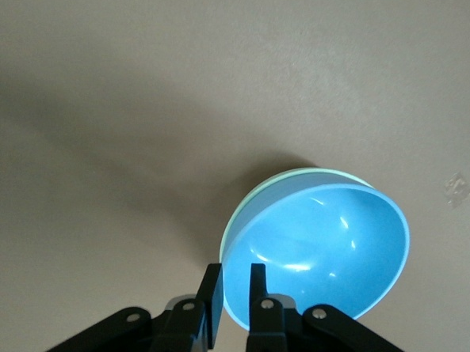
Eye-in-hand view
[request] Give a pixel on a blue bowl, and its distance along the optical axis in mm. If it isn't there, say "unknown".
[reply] (326, 249), 262 millimetres
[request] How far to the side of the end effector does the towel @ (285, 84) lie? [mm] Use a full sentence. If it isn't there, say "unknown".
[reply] unknown
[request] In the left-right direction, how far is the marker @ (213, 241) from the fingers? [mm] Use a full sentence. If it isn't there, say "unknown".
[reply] unknown
